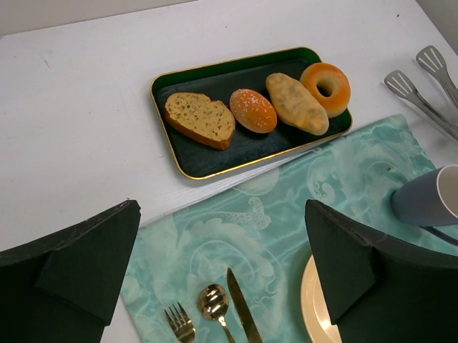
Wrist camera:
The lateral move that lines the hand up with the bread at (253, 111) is 4.1 cm right.
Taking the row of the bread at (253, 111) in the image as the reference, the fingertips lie below it.
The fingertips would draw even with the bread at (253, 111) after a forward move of 25.7 cm.
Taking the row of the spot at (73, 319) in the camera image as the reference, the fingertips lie above it.
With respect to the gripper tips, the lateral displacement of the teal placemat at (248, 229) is 3.2 cm right.
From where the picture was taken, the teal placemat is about 40.3 cm away.
